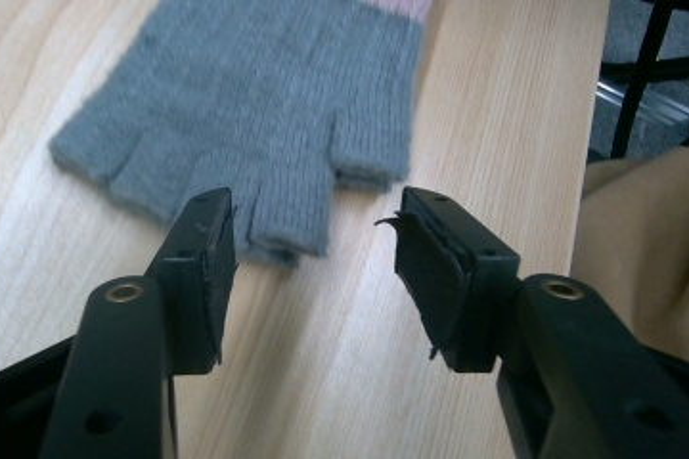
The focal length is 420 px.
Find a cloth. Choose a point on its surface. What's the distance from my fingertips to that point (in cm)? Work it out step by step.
Where the fingertips would meet: at (326, 237), depth ~ 11.2 cm
Cloth: at (253, 98), depth ~ 16.2 cm
Ahead = object depth - fingertip depth = 16.2 - 11.2 = 5.0 cm
Right of the fingertips ~ -2.4 cm
Down from the fingertips ~ -5.3 cm
Straight-line distance = sqrt(ahead**2 + right**2 + down**2) = sqrt(5.0**2 + (-2.4)**2 + (-5.3)**2) = 7.7 cm
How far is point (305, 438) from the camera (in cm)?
13.5
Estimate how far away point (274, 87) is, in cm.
16.5
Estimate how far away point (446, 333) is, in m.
0.084
